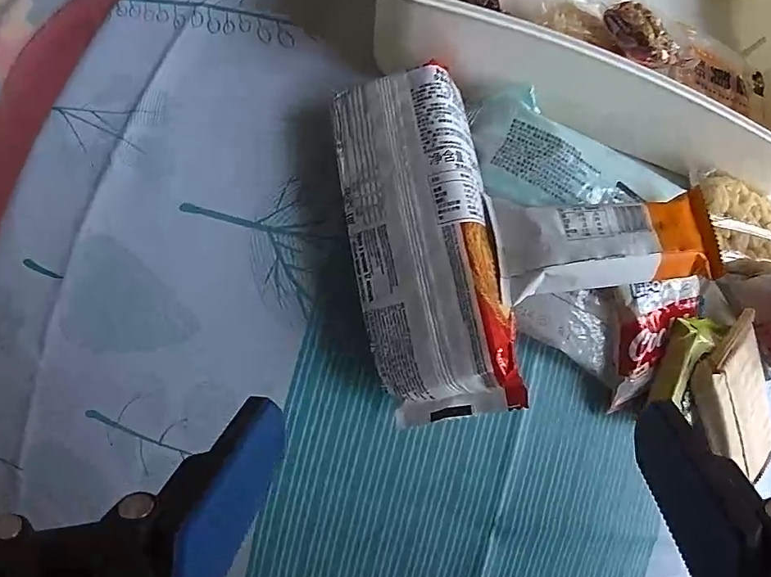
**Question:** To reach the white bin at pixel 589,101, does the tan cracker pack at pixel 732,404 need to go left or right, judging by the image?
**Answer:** left

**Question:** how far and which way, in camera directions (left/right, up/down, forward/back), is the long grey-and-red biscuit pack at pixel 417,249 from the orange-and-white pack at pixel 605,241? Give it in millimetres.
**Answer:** left 83 mm; down 5 mm; back 15 mm

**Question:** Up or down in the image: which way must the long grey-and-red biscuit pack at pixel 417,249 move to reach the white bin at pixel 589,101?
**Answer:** up

